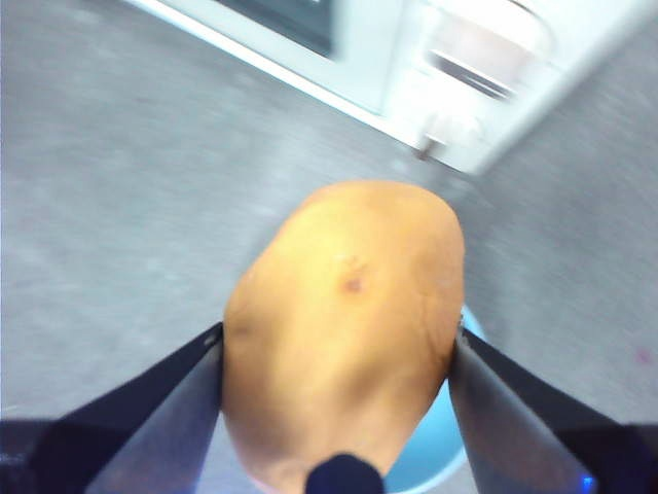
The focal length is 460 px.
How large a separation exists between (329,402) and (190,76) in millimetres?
290

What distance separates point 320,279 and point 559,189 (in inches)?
10.40

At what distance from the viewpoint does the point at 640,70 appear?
332 millimetres

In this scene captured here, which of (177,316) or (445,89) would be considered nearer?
(445,89)

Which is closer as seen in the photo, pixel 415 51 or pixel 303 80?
pixel 415 51

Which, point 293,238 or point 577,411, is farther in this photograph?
point 293,238

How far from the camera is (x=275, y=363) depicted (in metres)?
0.106

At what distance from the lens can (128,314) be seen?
0.300 m

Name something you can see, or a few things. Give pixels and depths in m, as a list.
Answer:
- potato (344, 324): 0.103 m
- bowl (437, 453): 0.252 m

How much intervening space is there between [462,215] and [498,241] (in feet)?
0.096

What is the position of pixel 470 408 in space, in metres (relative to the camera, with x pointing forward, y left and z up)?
(0.115, -0.033, -0.040)

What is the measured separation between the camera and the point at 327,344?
0.103m

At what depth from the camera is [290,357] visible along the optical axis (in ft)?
0.343

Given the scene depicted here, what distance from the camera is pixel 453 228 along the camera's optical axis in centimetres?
12.5

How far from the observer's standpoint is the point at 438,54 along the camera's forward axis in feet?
0.540

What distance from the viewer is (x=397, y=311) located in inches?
4.20

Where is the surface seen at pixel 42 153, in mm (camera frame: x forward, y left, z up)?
(316, 200, 62)

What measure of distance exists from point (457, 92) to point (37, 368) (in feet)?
0.973
